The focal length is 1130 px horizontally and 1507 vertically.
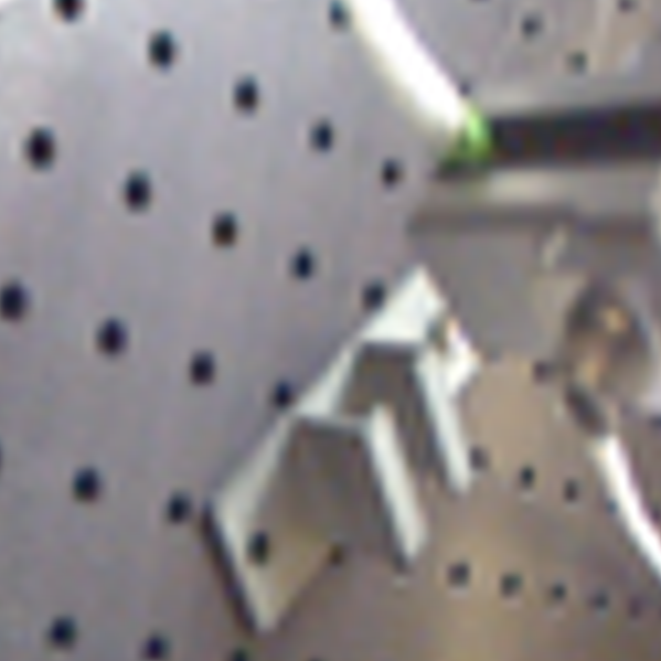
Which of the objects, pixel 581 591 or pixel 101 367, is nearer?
pixel 101 367

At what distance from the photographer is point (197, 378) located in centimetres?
27.9

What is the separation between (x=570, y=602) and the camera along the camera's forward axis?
0.36m

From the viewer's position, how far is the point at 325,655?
0.956 feet

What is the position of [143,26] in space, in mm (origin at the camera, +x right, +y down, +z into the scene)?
(-42, -51, 245)

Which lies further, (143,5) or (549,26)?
(549,26)

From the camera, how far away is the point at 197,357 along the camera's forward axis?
0.28 meters

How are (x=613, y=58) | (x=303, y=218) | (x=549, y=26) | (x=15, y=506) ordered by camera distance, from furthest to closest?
(x=613, y=58) → (x=549, y=26) → (x=303, y=218) → (x=15, y=506)

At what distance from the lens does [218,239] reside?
28.3 cm

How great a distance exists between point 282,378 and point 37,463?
7.0cm

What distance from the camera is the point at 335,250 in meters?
0.29

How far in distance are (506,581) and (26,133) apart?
19.4 cm

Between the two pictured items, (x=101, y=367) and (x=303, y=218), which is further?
(x=303, y=218)

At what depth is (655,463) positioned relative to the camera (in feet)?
1.30

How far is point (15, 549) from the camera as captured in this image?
23.0cm

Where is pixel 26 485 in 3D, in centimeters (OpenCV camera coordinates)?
(-6.4, 2.5, 23.1)

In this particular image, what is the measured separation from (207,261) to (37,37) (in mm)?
58

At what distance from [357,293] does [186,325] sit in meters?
0.05

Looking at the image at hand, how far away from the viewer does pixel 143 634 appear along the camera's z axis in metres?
0.25

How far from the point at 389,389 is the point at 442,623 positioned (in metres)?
0.07

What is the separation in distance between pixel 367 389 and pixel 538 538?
9.2cm

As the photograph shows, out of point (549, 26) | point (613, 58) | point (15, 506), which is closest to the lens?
point (15, 506)

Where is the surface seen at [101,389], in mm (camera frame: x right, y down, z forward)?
(-50, 10, 243)
